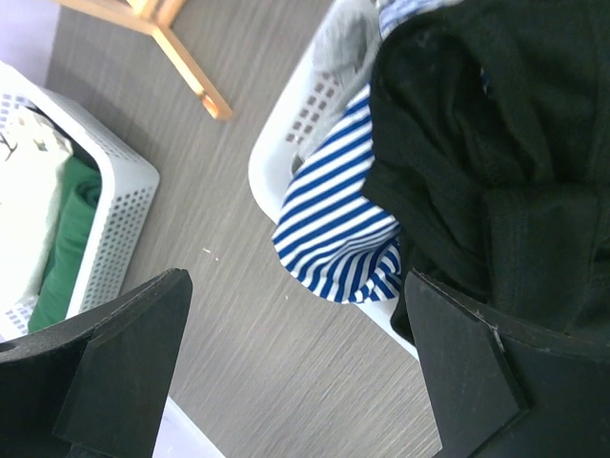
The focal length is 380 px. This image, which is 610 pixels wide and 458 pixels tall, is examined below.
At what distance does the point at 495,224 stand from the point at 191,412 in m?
0.515

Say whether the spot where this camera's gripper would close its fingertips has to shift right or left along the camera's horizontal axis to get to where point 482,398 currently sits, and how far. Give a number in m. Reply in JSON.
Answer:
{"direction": "right", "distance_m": 0.045}

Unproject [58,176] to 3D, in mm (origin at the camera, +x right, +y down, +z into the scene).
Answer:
(-294, -64, 441)

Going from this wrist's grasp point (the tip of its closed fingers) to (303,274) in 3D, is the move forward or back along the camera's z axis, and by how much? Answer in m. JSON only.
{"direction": "forward", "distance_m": 0.089}

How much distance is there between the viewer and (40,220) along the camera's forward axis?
461 mm

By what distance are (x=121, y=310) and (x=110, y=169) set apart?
0.314m

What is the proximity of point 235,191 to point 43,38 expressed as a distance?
36.9 centimetres

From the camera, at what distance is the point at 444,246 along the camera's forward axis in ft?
0.665

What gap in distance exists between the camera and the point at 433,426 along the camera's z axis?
36.9cm

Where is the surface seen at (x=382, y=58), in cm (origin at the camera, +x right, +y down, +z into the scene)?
(3.5, -7.9, 17.0)

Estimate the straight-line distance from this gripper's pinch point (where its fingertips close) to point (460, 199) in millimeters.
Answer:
92

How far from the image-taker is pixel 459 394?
10.0cm

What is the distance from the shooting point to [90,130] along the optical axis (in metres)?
0.405

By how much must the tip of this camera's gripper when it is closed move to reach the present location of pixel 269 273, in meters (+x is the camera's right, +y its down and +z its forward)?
(-0.038, 0.030, 0.275)

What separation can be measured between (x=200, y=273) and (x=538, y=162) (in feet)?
1.308

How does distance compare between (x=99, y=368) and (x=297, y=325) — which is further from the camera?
(x=297, y=325)

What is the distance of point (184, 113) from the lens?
0.438 metres

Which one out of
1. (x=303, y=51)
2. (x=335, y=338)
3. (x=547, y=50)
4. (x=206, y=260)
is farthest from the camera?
(x=206, y=260)

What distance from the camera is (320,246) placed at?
0.239 m

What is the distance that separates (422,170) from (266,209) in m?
0.136

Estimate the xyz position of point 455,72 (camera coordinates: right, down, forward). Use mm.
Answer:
(67, -71, 166)

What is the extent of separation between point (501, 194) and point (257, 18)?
0.318 meters

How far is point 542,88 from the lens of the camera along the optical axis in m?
0.144

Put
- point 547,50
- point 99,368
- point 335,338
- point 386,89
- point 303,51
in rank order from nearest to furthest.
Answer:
point 99,368 < point 547,50 < point 386,89 < point 303,51 < point 335,338

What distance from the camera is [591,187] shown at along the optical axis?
0.153 metres

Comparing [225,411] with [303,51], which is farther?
[225,411]

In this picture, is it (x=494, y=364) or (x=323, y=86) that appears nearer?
(x=494, y=364)
